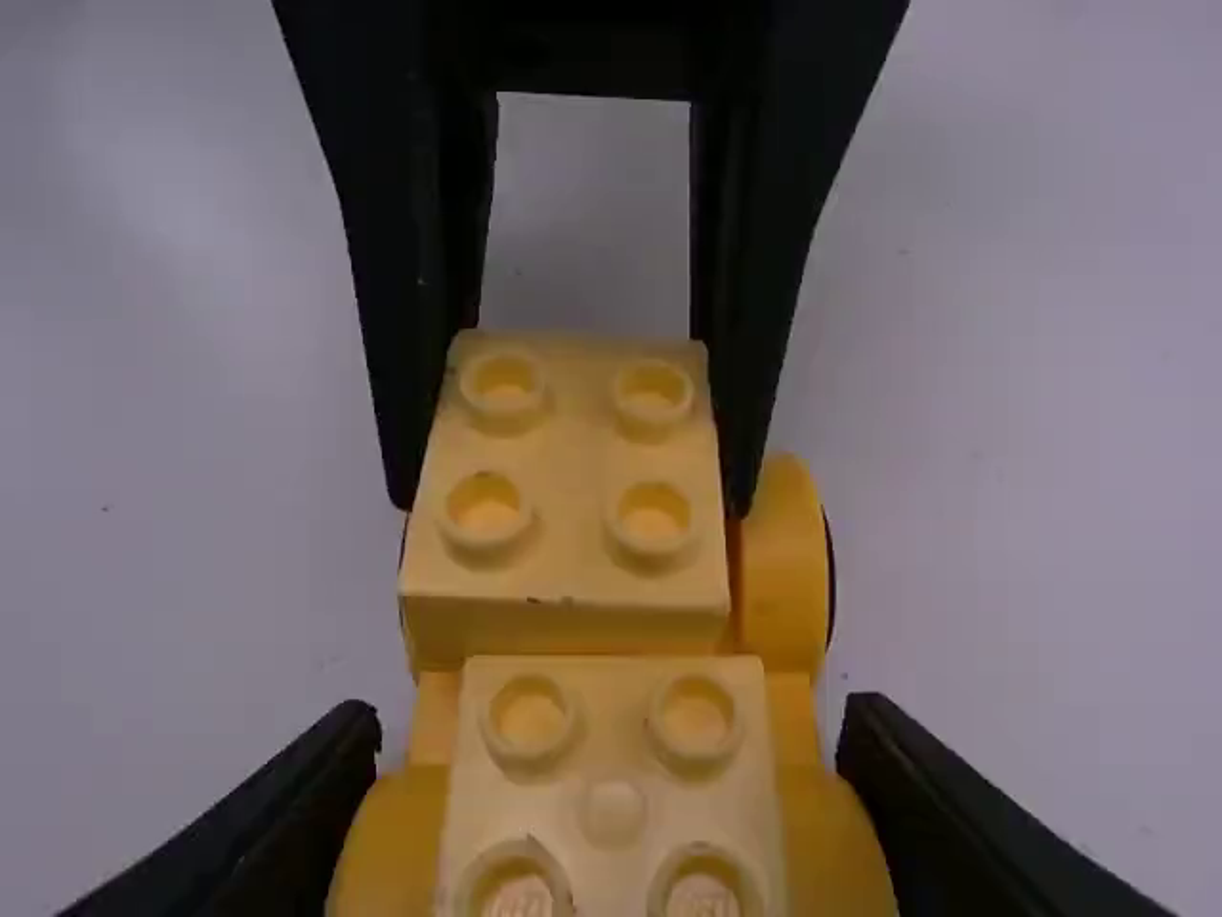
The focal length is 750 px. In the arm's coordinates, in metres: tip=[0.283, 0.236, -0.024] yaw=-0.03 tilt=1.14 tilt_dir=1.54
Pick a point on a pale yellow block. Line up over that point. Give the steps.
Pale yellow block: at (384, 877)
Going straight down, the gripper lands at: (619, 742)
Gap right in the picture ≈ -0.021 m
Gap up in the picture ≈ -0.019 m
Picture right, in the arm's axes = (cos(yaw), sin(yaw)) = (cos(-0.03), sin(-0.03)) = (1.000, -0.030)
Picture up, in the arm's axes = (-sin(yaw), cos(yaw)) = (0.030, 1.000)
Move = gap right × picture right + gap up × picture up = -0.021 × (1.000, -0.030) + (-0.019) × (0.030, 1.000) = (-0.022, -0.018) m
Target = tip + move = (0.283, 0.236) + (-0.022, -0.018) = (0.261, 0.218) m
Length of the move = √((-0.022)² + (-0.018)²) = 0.028 m
Lined up to begin with (within 0.02 m)? 0.028 ≥ 0.02, so no
